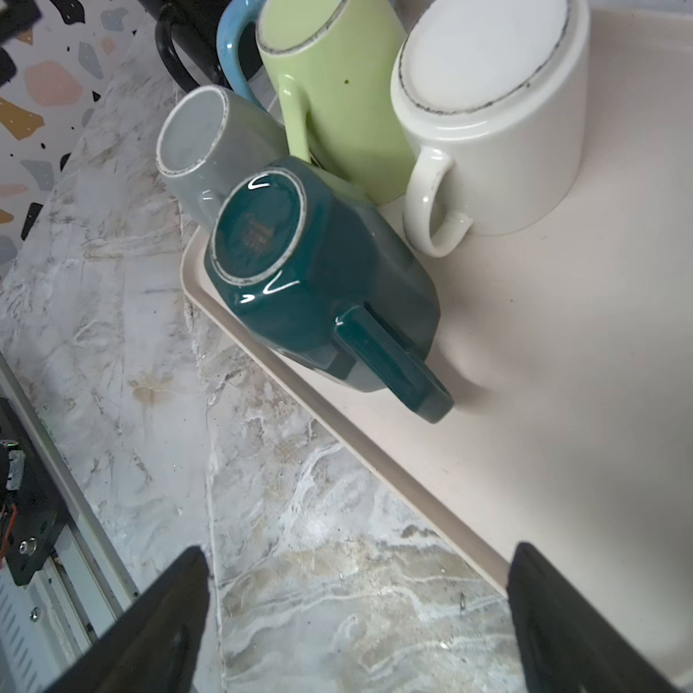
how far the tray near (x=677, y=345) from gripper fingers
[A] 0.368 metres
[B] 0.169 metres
B
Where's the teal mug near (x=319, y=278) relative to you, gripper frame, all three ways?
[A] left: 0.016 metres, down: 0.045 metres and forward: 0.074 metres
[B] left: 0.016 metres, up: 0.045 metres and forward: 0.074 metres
B
